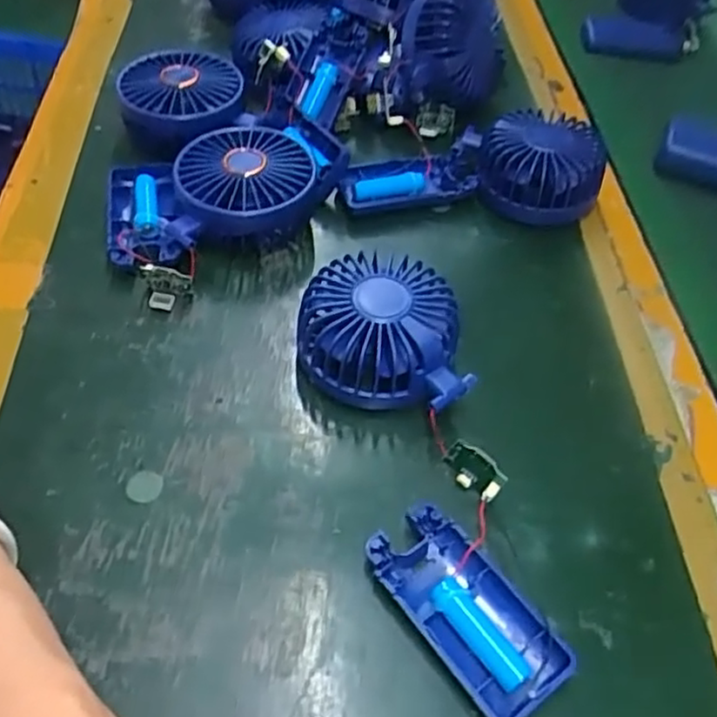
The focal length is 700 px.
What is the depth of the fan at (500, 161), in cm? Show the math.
Endpoints: (347, 169), (601, 185)
True size ≈ 17.3 cm
Size in the image = √((601 - 347)² + (185 - 169)²) = 255 px
Depth = focal length × true size / size in the image = 700 × 17.3 / 255 = 47.5 cm
